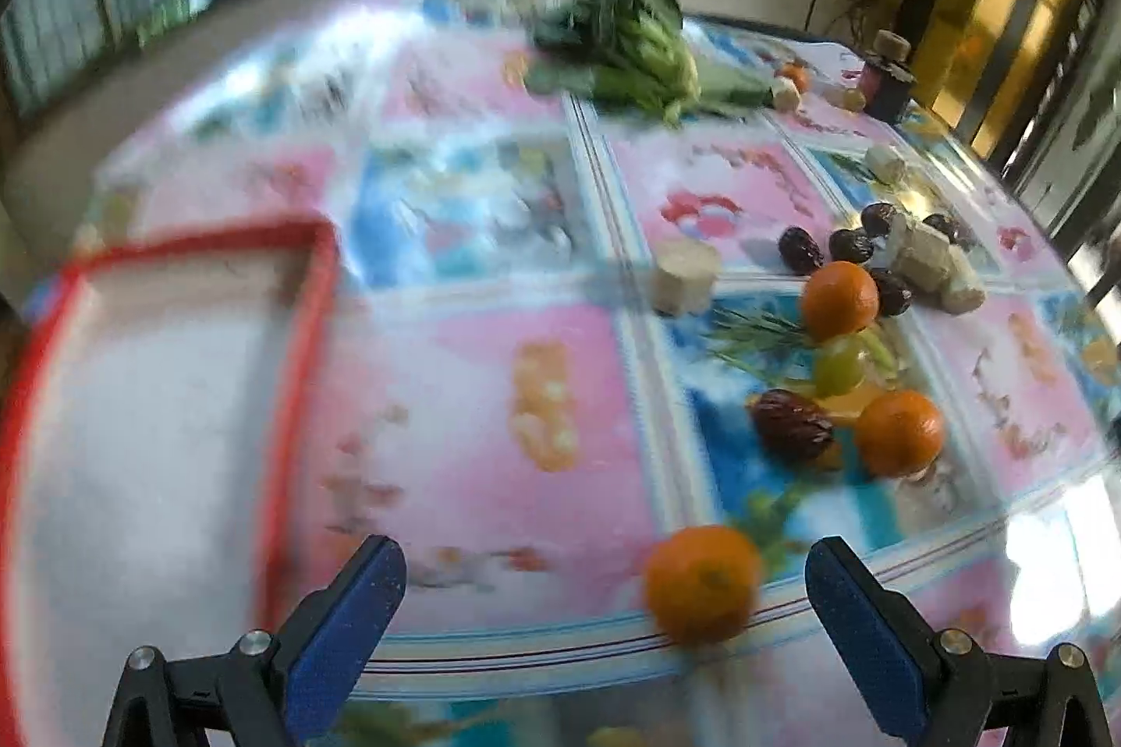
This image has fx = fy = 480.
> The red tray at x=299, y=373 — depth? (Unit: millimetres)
135 mm
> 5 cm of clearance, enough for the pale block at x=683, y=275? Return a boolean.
true
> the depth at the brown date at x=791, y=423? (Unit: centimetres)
14.8 cm
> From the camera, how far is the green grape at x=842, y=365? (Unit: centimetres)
16.2 cm
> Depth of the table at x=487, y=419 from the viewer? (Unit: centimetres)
15.8 cm
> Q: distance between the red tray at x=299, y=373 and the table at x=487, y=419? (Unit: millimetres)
67 mm
